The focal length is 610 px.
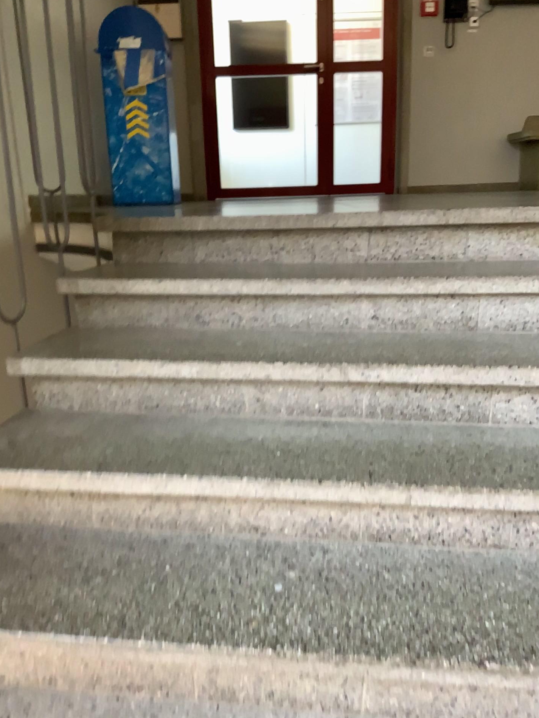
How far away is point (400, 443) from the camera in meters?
1.43

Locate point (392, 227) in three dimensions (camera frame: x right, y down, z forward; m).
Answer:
(0.40, -0.43, 1.98)

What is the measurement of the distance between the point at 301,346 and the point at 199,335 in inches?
12.7

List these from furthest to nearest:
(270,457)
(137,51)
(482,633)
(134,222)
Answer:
1. (137,51)
2. (134,222)
3. (270,457)
4. (482,633)

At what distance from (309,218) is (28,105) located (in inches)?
68.5

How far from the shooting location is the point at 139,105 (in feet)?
11.4

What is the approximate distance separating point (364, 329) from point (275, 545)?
26.9 inches

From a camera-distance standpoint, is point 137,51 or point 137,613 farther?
point 137,51

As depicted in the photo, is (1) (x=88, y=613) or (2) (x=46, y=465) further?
(2) (x=46, y=465)

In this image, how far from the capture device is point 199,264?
1942 mm

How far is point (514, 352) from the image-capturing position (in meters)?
1.59

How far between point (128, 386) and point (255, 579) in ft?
2.17

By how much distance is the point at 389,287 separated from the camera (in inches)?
68.2

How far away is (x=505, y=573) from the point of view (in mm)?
1206

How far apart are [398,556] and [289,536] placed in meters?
0.23

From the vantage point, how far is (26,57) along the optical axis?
2.87m

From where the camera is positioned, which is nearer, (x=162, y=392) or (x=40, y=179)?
(x=162, y=392)

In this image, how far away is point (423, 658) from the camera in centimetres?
102

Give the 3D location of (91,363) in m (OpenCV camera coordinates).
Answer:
(-0.48, 0.01, 1.63)

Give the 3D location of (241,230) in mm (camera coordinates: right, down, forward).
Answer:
(-94, -439, 2064)

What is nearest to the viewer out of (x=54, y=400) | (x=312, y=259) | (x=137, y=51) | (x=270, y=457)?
(x=270, y=457)

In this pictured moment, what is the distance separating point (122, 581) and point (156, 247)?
1.21 m

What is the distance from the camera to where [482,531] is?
1279 millimetres
